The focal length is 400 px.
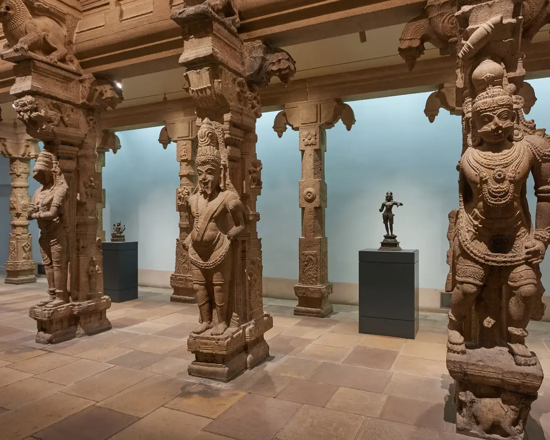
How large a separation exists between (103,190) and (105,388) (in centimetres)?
739

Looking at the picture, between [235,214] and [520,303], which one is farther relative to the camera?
[235,214]

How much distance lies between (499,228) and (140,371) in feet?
11.9

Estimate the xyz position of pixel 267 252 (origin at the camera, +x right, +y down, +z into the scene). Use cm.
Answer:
(-15, 69, 838)

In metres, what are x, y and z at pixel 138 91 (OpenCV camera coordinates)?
(-2.60, -2.45, 7.60)

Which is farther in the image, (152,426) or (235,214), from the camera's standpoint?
(235,214)

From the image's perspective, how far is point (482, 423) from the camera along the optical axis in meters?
2.82

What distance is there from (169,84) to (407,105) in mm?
4319

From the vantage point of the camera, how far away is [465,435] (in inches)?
113

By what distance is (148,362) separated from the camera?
4.46 metres

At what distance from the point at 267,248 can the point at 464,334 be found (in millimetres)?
5592

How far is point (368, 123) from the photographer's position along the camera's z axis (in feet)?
24.7

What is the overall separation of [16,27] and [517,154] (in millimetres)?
5468

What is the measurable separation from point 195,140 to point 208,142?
13.8ft

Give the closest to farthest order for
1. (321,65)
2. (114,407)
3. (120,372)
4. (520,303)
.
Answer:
(520,303) → (114,407) → (120,372) → (321,65)

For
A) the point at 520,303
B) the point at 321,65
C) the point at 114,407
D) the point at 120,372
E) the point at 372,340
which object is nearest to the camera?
the point at 520,303

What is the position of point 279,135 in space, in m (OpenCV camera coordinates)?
(0.09, -1.53, 7.20)

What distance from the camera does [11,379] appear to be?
13.0 ft

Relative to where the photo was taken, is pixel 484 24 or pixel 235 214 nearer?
pixel 484 24

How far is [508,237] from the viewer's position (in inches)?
110

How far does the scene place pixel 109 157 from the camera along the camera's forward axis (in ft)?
34.6

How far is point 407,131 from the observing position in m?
7.17

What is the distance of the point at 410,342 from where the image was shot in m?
5.15
